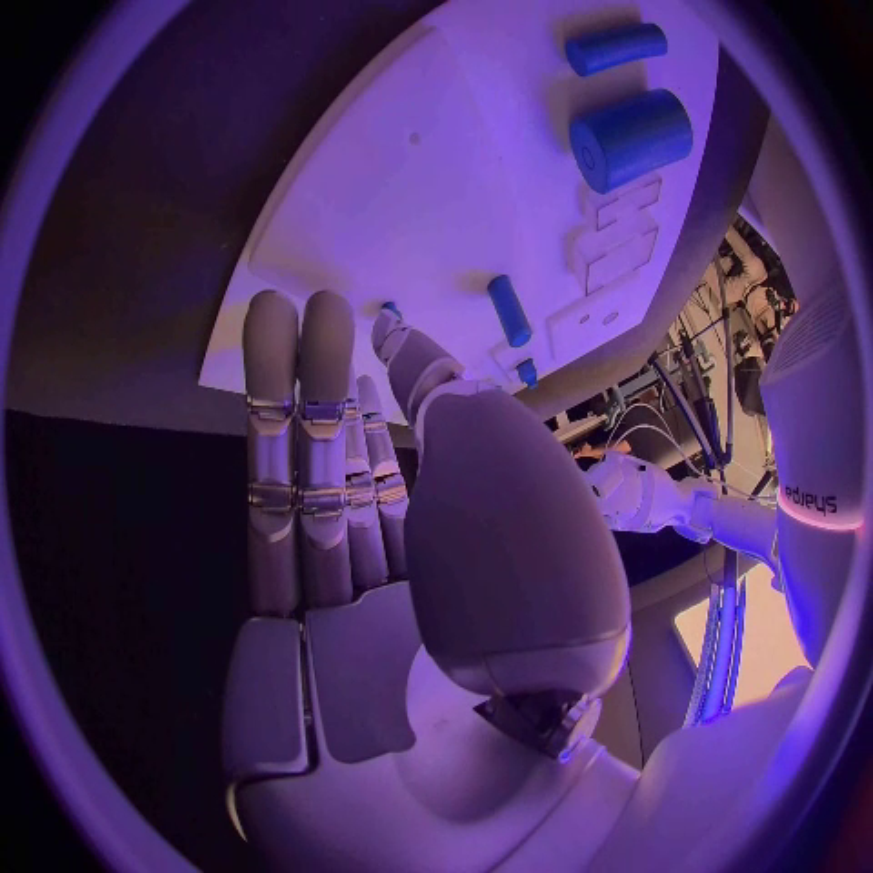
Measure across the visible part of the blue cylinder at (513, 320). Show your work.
Physical size ≈ 4.2 cm
Edge pixels: (496, 277), (523, 344)
Size in pixels = sqrt((523 - 496)^2 + (344 - 277)^2) = 72 px
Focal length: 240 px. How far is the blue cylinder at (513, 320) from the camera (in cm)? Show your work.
Depth = focal length * physical size / size in pixels = 240 * 4.2 / 72 = 14.0 cm
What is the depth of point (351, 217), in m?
0.091
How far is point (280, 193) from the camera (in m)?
0.068
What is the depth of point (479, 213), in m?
0.111
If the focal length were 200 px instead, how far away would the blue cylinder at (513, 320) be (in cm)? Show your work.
Depth = focal length * physical size / size in pixels = 200 * 4.2 / 72 = 11.7 cm
